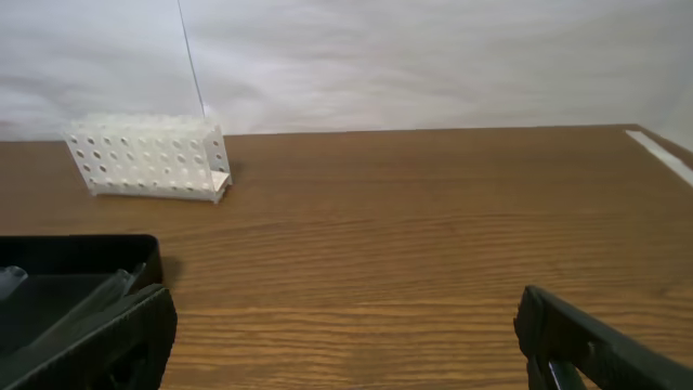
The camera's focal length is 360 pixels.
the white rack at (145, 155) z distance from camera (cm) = 43.4
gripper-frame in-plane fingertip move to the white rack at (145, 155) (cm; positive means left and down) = +25.2, +8.5
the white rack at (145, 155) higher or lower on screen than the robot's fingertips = higher
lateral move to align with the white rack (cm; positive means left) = +25.2
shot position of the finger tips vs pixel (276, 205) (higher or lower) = lower
